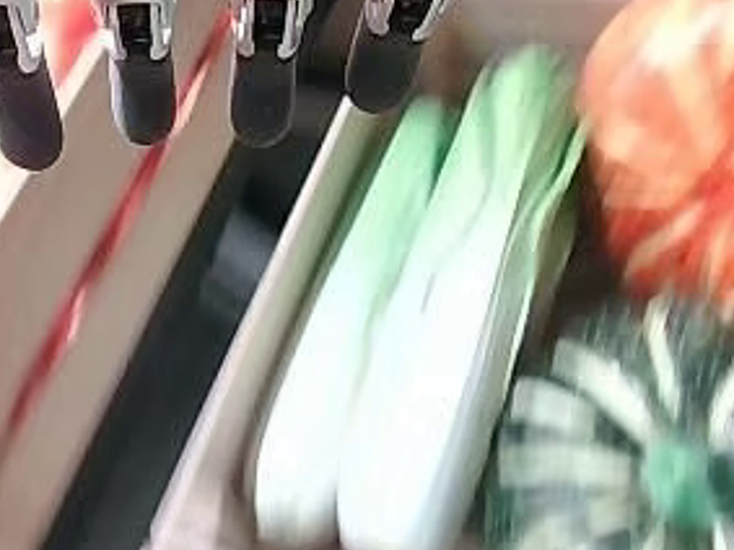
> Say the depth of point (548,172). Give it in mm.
Its depth is about 529 mm.
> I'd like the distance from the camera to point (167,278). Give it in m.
I'd say 0.496 m.
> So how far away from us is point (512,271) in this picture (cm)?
49.7 cm from the camera.
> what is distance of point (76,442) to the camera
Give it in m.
Looks like 0.442 m.
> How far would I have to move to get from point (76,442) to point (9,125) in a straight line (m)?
Somewhere around 0.321 m.
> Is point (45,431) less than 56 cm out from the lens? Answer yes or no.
yes
